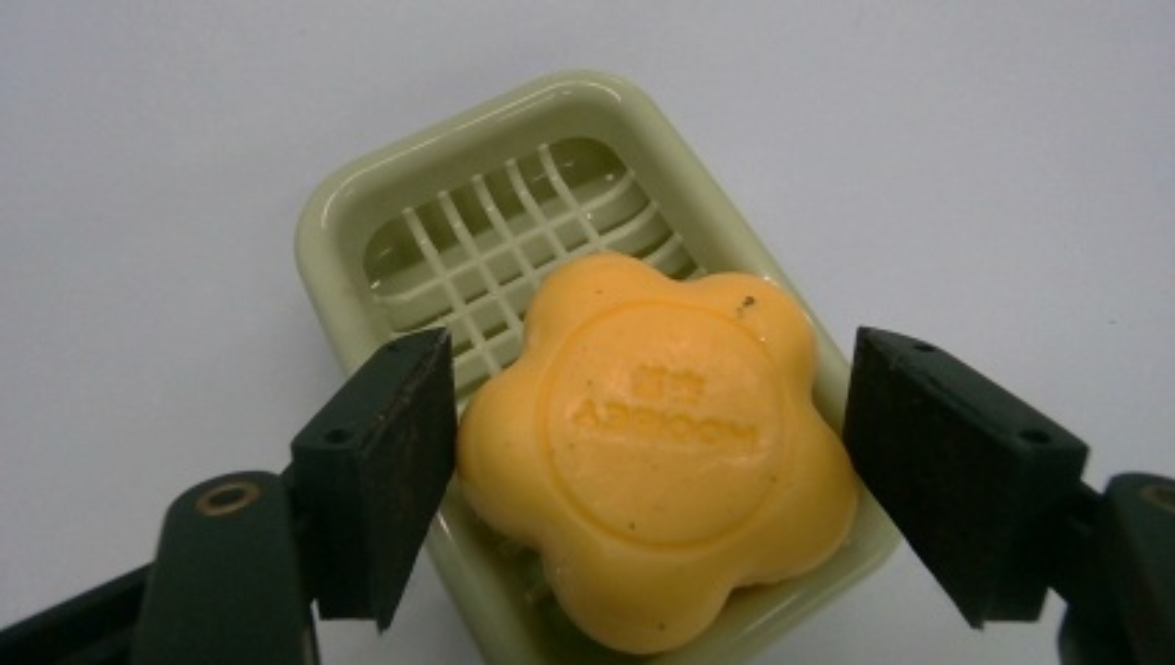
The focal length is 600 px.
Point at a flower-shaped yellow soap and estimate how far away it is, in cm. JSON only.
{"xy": [655, 461], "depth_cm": 8.9}
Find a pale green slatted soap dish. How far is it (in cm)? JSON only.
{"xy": [555, 175], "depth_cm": 14.8}
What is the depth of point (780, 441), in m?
0.092
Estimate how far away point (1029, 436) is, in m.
0.066
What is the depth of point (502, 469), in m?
0.089
